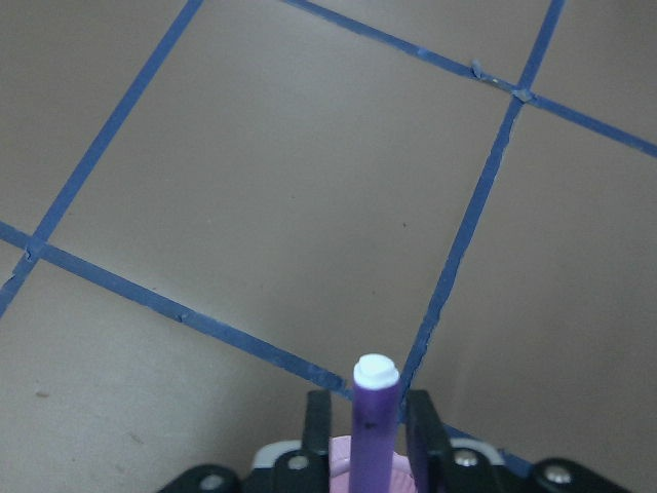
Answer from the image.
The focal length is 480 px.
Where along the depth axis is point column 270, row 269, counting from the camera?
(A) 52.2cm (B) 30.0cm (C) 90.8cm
(B) 30.0cm

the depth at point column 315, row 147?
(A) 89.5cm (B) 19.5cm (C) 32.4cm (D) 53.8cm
(C) 32.4cm

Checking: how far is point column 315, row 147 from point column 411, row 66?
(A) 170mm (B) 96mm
(B) 96mm

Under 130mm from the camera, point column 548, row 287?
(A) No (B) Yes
(A) No

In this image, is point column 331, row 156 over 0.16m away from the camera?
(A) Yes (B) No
(A) Yes

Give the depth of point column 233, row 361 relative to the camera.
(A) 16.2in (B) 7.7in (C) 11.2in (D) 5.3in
(C) 11.2in

